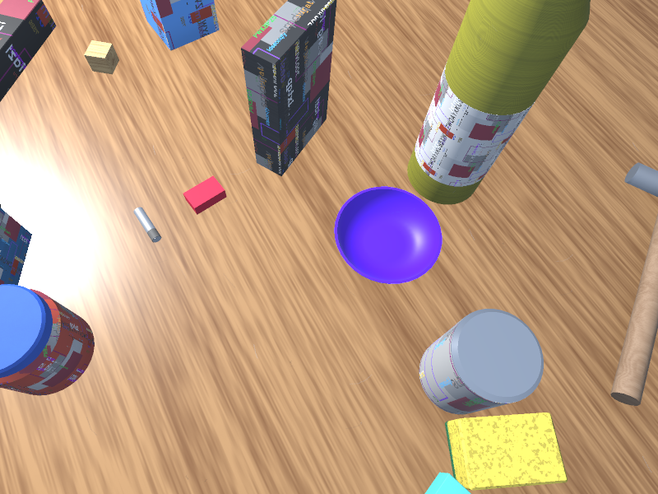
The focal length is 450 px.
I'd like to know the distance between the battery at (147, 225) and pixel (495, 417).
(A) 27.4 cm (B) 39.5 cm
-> B
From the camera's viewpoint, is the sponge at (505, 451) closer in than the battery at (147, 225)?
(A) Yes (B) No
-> A
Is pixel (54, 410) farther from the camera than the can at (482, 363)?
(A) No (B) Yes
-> B
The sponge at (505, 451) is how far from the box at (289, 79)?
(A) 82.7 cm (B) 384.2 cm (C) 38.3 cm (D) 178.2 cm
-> C
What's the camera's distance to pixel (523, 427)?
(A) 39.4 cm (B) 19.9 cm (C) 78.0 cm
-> A
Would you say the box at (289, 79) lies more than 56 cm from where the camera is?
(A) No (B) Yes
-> A
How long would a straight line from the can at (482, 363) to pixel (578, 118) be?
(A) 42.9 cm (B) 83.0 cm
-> A
